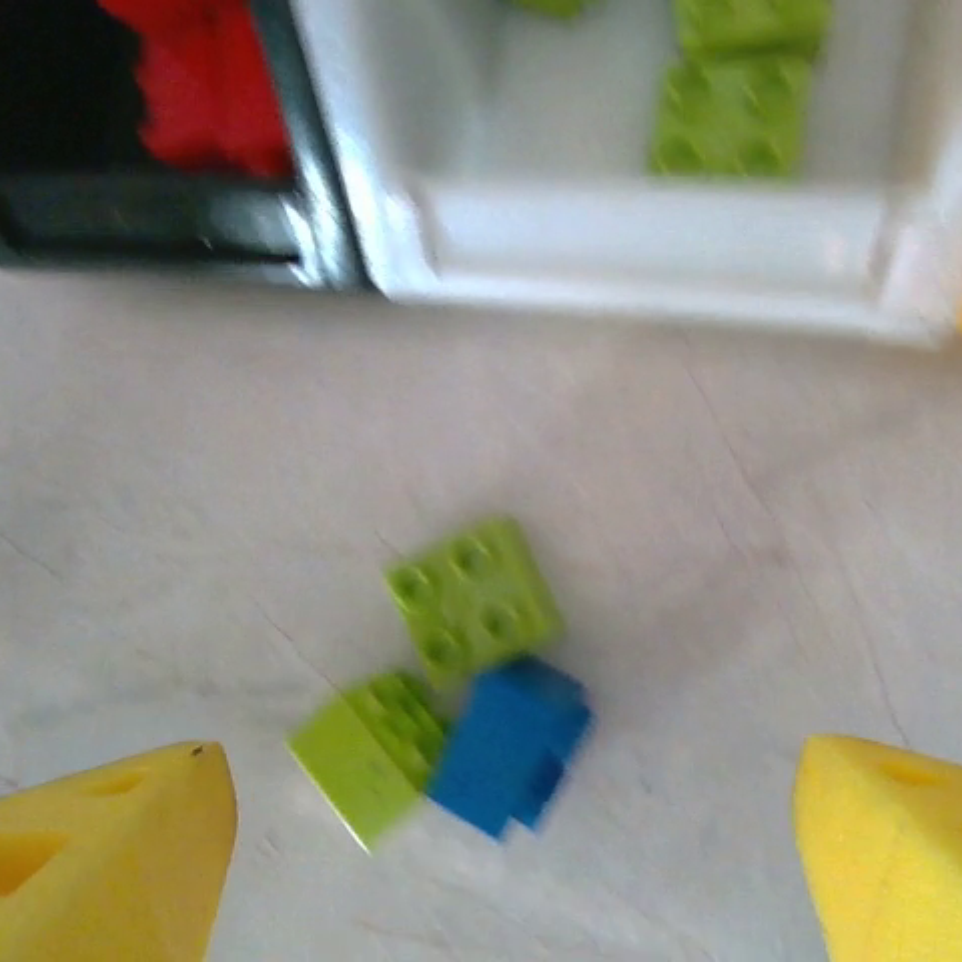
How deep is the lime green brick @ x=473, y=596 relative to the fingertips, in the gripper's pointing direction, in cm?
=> Around 8.4 cm to go.
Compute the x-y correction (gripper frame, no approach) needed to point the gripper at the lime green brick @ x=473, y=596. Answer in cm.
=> The gripper should go 0.7 cm left and 3.1 cm down.
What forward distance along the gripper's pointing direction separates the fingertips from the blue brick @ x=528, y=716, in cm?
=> 6.0 cm.
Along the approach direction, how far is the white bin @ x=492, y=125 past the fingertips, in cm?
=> That'd be 15.7 cm.
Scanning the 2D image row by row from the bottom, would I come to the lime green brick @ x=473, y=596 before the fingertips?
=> No.
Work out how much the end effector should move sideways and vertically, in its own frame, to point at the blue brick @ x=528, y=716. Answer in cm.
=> To center the blue brick @ x=528, y=716 on the tool axis, the gripper moves 0.5 cm right and 4.6 cm down.
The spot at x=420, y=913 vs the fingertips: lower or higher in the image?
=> The spot at x=420, y=913 is lower in the image.
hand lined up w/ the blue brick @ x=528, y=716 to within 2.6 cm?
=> no
